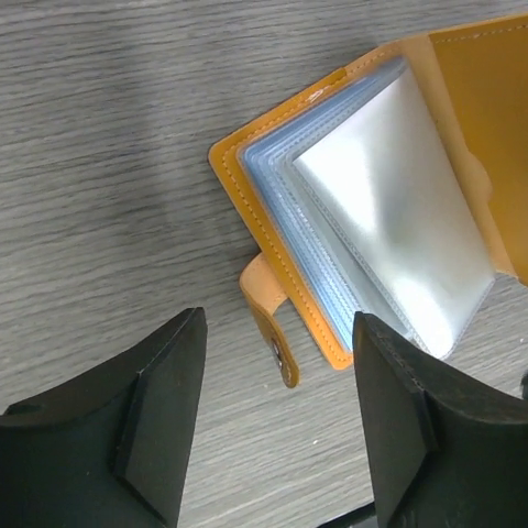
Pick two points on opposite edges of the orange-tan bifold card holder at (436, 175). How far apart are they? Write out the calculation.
True span ≈ 11.5 cm
Opposite edges: (402, 40), (453, 347)
Span in pixels = sqrt((453 - 402)^2 + (347 - 40)^2) = 311 px
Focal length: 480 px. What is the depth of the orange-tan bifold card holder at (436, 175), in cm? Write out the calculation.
Depth = focal length * true span / span in pixels = 480 * 11.5 / 311 = 17.7 cm
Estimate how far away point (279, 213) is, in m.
0.163
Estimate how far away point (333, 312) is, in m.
0.181
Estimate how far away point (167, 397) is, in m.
0.106
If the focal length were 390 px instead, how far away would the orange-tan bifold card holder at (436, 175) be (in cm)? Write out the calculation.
Depth = focal length * true span / span in pixels = 390 * 11.5 / 311 = 14.4 cm
